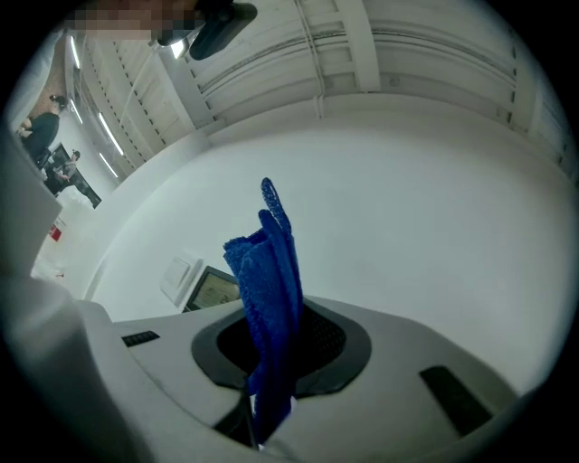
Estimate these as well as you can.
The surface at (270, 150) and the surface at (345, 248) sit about 20.8 inches from each other.
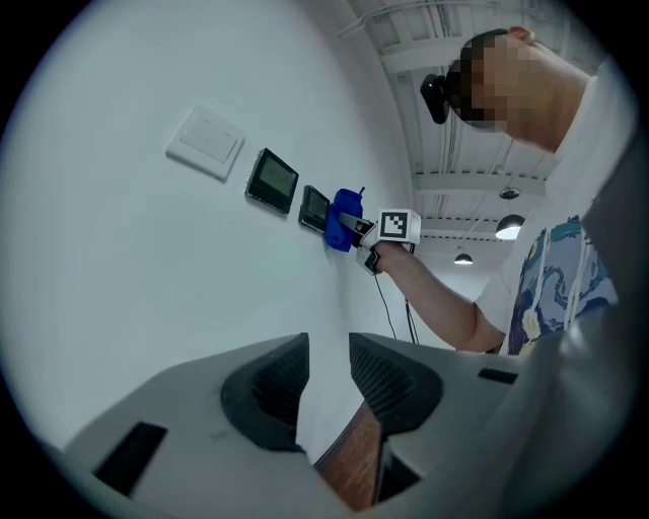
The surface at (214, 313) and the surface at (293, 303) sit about 5.9 inches from each other.
